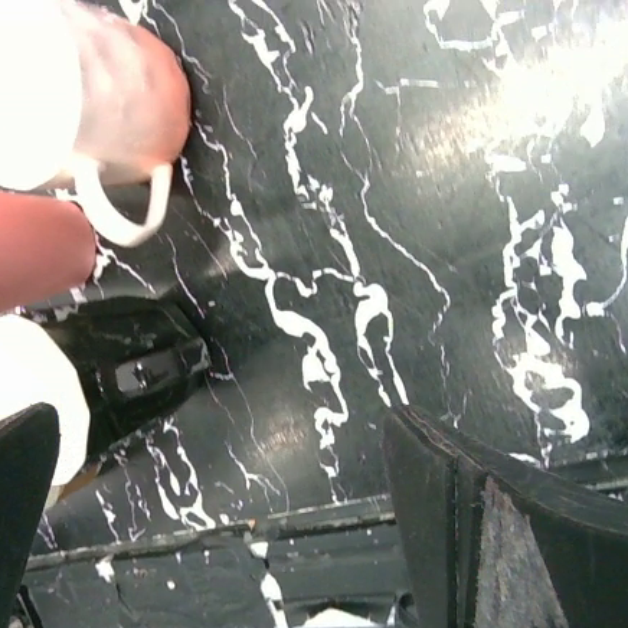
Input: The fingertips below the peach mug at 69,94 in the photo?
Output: Yes.
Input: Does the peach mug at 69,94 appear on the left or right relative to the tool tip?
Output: Left, judging by the image.
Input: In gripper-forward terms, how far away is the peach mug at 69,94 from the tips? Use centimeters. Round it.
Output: 15 cm or so.
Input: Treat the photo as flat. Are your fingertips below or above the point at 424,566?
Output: In the photo, the fingertips are above the point at 424,566.
